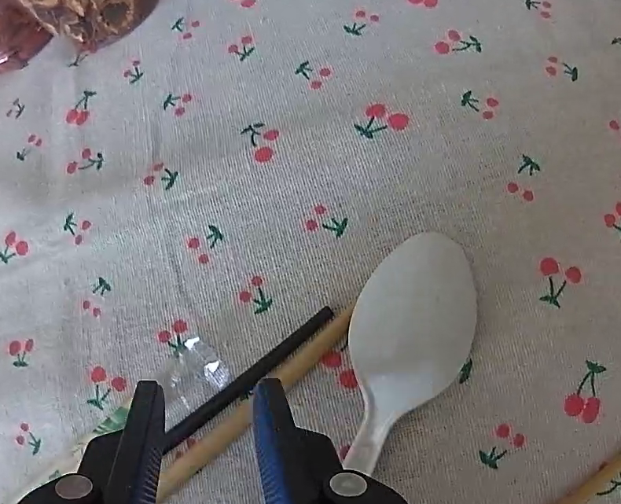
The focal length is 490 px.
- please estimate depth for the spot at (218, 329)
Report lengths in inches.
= 5.8
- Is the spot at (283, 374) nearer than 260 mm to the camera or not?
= Yes
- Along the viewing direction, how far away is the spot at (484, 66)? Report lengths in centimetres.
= 15.5
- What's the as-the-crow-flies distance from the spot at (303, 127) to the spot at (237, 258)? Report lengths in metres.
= 0.050
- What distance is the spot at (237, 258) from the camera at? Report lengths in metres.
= 0.153
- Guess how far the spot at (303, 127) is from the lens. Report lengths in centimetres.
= 16.1
